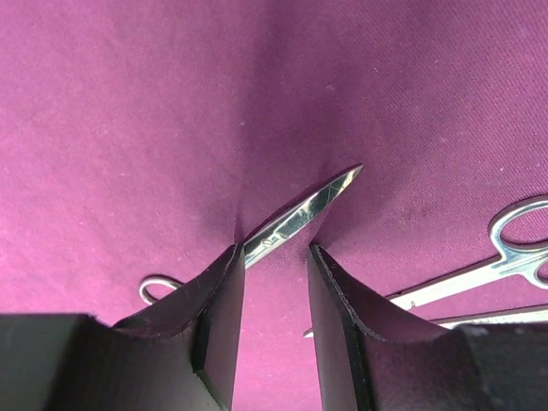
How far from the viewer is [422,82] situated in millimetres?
92

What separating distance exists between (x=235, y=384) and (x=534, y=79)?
0.848 feet

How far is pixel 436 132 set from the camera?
10.1 centimetres

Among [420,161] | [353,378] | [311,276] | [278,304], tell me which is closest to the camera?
[353,378]

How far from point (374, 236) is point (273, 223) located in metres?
0.037

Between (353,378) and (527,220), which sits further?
(527,220)

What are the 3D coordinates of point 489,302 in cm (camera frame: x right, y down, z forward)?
(9.0, 4.0, 15.2)

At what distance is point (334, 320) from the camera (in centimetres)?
8.6

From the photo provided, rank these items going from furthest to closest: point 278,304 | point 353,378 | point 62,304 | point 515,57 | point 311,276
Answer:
point 62,304 > point 278,304 > point 311,276 > point 515,57 > point 353,378

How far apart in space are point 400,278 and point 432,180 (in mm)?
52

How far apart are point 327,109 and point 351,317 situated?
0.180 feet

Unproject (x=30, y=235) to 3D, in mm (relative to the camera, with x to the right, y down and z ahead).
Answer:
(-111, 14, 169)

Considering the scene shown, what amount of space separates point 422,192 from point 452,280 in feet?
0.157

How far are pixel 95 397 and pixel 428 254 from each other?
125 mm

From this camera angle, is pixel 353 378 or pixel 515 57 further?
pixel 515 57

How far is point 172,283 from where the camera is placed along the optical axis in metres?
0.178

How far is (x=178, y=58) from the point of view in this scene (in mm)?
98

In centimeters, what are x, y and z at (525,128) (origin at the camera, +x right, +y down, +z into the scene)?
(6.7, -2.0, 9.6)

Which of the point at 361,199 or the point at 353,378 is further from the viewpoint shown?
the point at 361,199

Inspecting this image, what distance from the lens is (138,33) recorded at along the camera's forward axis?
0.310 feet

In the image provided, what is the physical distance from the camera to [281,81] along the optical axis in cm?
9.8

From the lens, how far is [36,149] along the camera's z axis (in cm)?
12.9

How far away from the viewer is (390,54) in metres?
0.088
